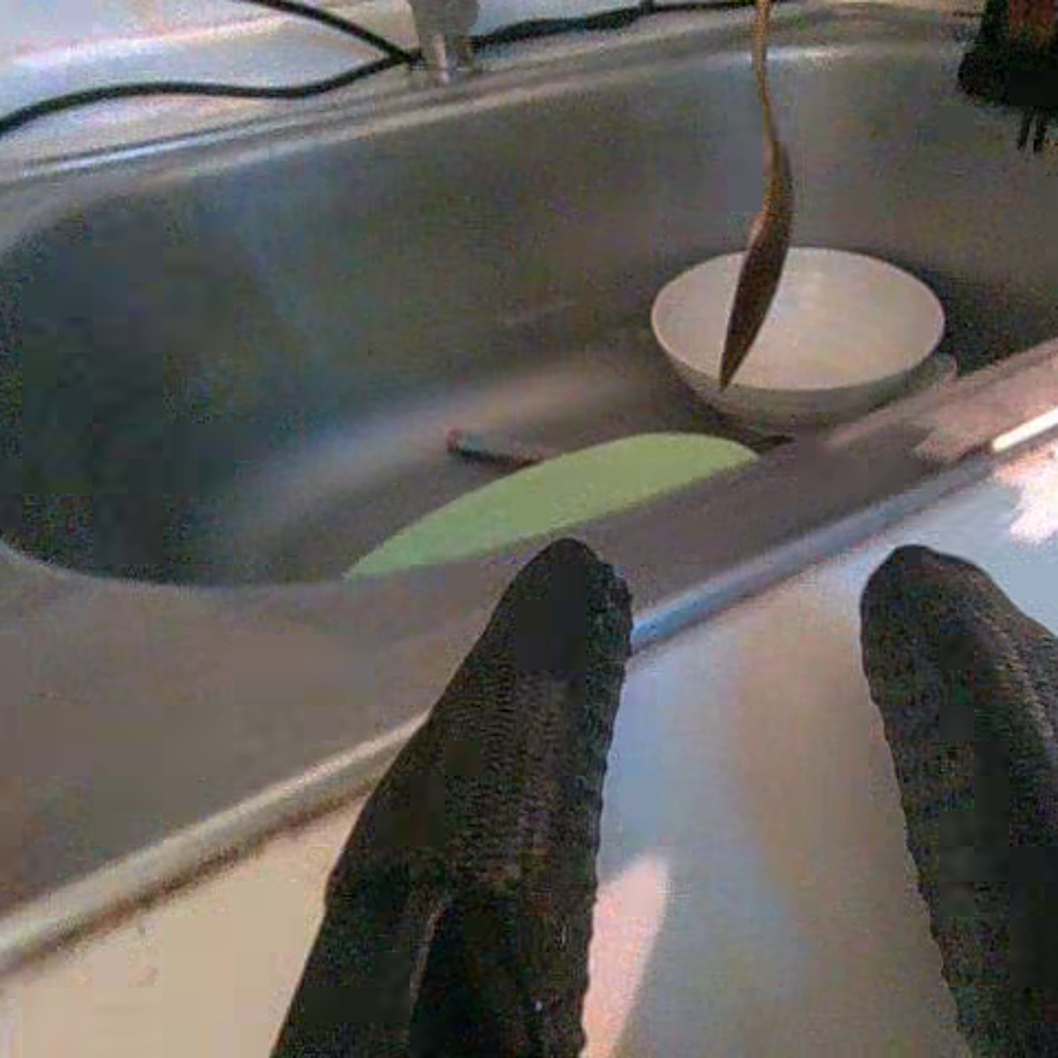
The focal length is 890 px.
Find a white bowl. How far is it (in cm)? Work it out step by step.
Position in the image: (856, 320)
Edges: (667, 350), (941, 323)
Span in pixels = √((941 - 667)² + (350 - 323)²) = 275 px
Real span ≈ 15.6 cm
Distance = focal length × real span / span in pixels = 890 × 15.6 / 275 = 50.5 cm
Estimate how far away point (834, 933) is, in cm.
9.6
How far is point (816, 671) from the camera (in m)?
0.123
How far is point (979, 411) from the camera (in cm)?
16.6
